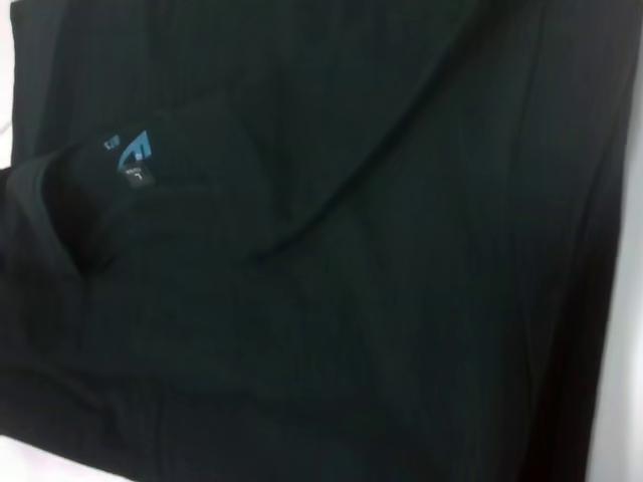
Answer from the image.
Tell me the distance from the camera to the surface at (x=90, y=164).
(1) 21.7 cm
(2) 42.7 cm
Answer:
(2) 42.7 cm
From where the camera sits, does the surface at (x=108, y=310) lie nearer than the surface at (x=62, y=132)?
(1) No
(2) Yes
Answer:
(2) Yes
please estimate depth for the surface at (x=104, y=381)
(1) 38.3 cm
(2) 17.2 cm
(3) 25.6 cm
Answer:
(1) 38.3 cm
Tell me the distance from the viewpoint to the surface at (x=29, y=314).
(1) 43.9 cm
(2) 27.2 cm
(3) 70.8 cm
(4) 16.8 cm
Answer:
(1) 43.9 cm
